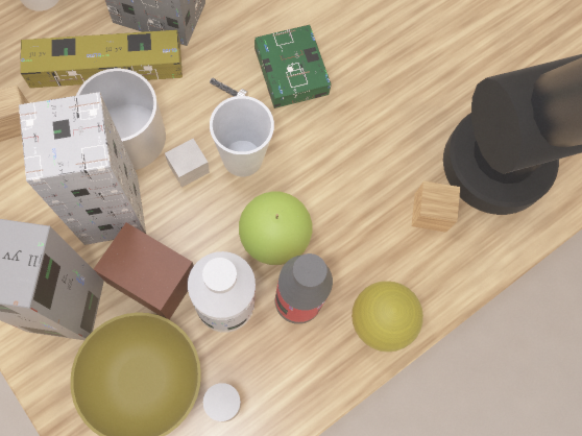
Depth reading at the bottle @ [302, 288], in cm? 58.1 cm
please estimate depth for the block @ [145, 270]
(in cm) 64.5 cm
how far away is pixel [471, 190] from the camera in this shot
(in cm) 72.9 cm
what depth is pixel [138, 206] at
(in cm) 69.4 cm
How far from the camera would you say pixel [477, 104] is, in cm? 66.7 cm
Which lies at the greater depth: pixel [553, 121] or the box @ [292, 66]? the box @ [292, 66]
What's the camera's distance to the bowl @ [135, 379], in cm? 67.3 cm
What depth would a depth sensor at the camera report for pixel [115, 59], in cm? 75.0 cm
